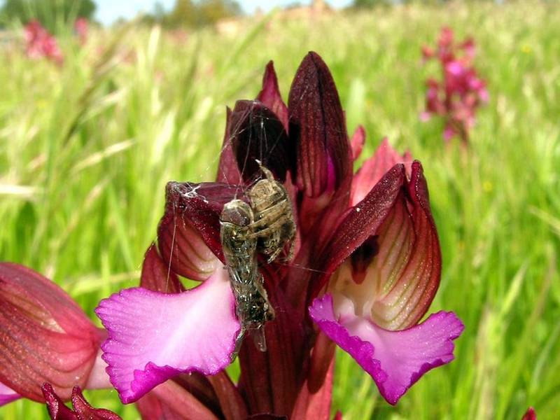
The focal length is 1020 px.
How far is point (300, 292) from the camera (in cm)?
11.8
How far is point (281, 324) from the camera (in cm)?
11.4
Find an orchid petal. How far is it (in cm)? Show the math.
Pixel: (395, 262)
Edges: (376, 323), (421, 166)
Apparent size = sqrt((421 - 376)**2 + (323 - 166)**2) = 163 px
Actual size ~ 1.9 cm
Distance = focal length * actual size / apparent size = 1020 * 1.9 / 163 = 11.9 cm
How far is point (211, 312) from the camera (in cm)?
10.7
